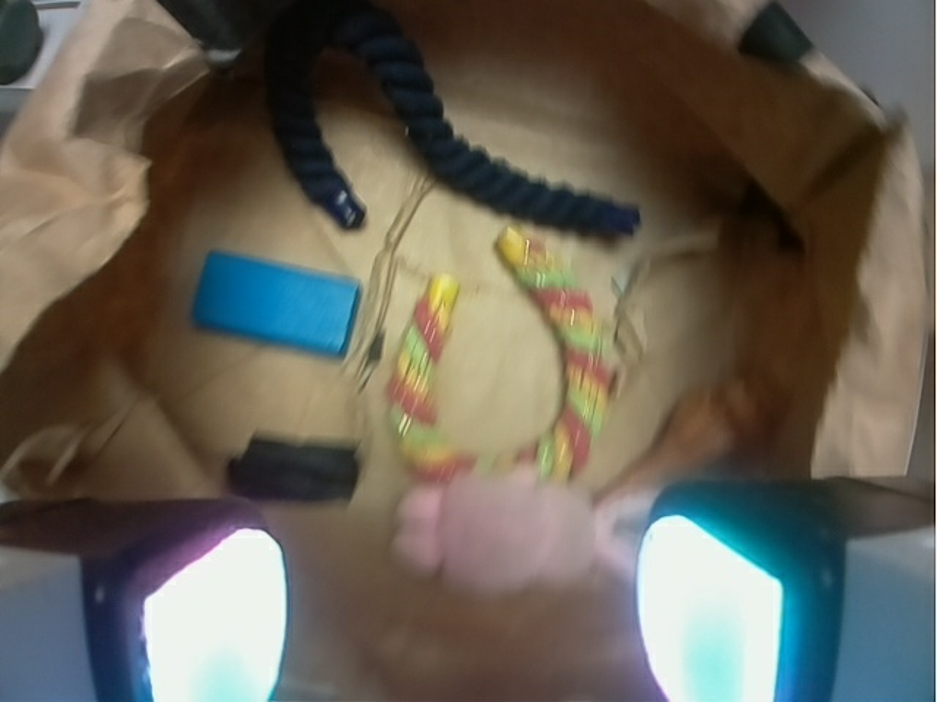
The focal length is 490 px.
> What is the maximum extent of the blue block? Answer in inches.
Around 2.5 inches.
> Looking at the blue block, how wide is it? Answer in inches.
Around 1.2 inches.
